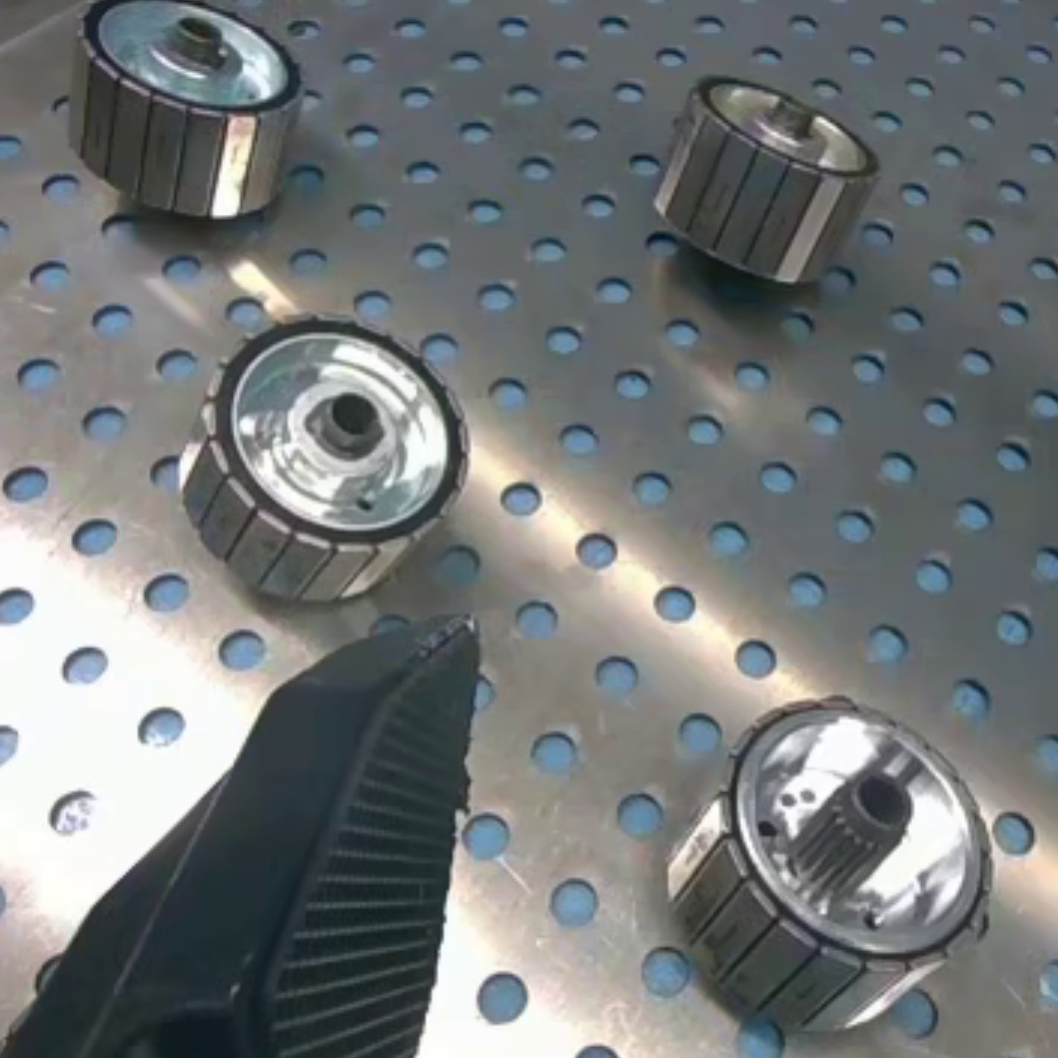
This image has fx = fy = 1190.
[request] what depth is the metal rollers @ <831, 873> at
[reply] The camera is 14.5 cm from the metal rollers @ <831, 873>.
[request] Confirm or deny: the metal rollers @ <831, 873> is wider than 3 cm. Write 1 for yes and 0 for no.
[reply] 1
